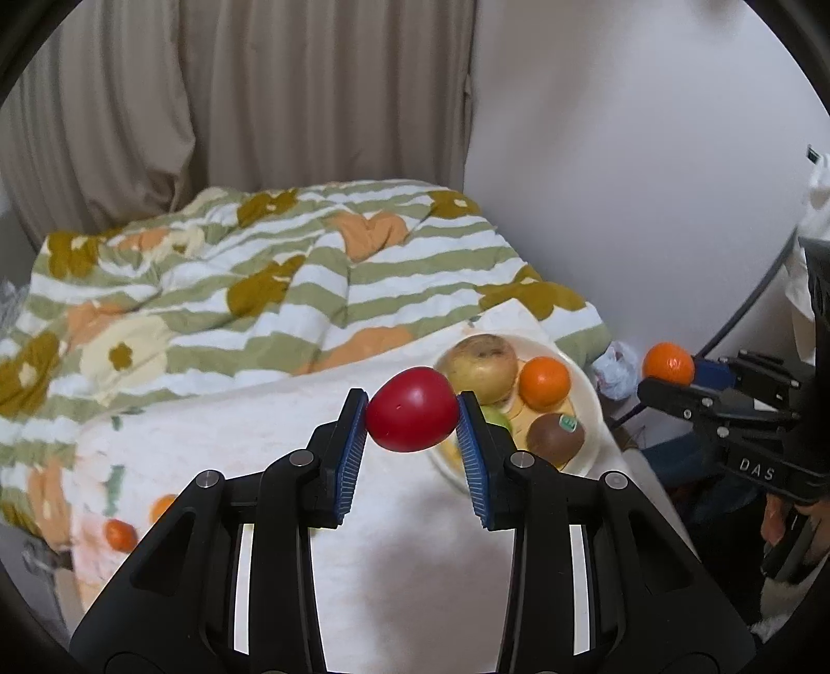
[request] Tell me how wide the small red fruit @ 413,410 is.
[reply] About 3.4 centimeters, judging by the image.
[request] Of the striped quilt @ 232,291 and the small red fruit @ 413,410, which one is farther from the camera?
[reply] I think the striped quilt.
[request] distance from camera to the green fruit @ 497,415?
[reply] 26.8 centimeters, roughly.
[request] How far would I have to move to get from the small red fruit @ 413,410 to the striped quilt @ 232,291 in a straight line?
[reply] Close to 68.1 centimeters.
